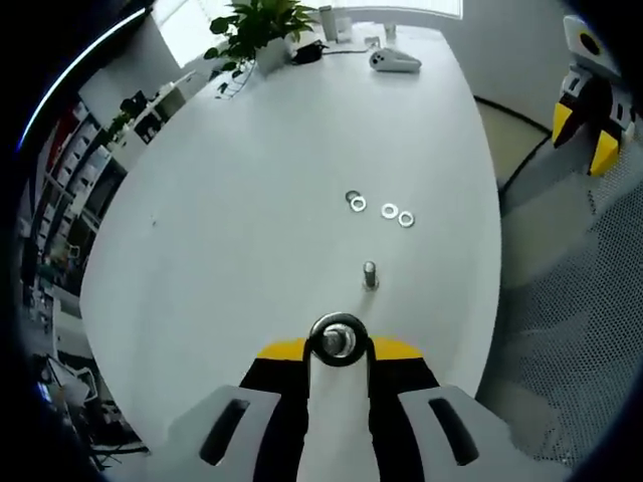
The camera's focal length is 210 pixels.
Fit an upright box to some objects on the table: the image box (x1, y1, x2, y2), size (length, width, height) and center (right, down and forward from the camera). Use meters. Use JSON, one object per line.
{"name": "metal bolt", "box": [363, 261, 379, 290], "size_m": [0.011, 0.010, 0.063], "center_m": [0.044, 0.035, 0.184]}

